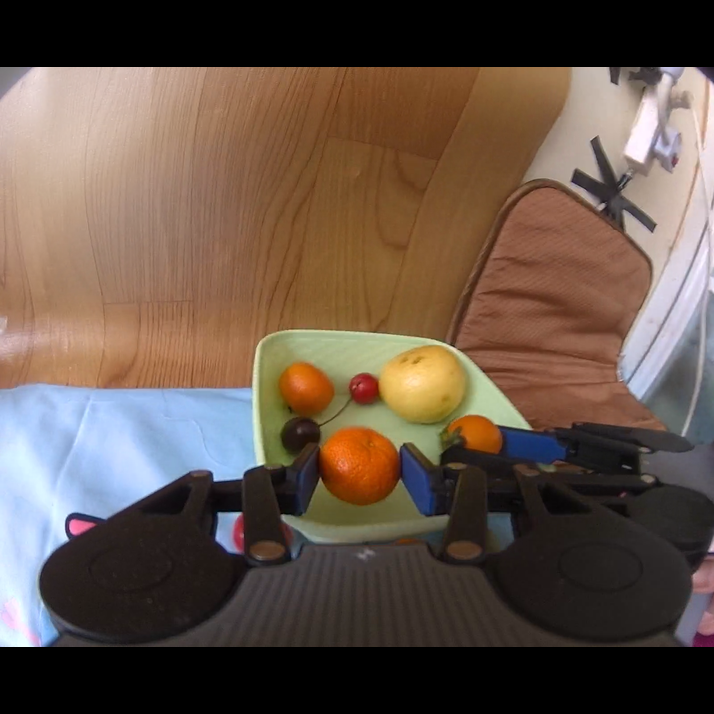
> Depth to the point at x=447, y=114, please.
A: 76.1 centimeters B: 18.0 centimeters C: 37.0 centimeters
B
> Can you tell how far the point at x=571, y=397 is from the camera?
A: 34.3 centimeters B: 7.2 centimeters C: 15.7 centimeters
A
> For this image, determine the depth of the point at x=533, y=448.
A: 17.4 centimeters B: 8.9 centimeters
A
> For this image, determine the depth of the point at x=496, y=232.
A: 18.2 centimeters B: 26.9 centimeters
B
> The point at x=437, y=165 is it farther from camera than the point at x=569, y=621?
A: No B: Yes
B
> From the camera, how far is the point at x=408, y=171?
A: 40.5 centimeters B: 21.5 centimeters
B
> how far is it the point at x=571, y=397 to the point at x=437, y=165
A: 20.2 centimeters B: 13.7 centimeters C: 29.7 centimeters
C
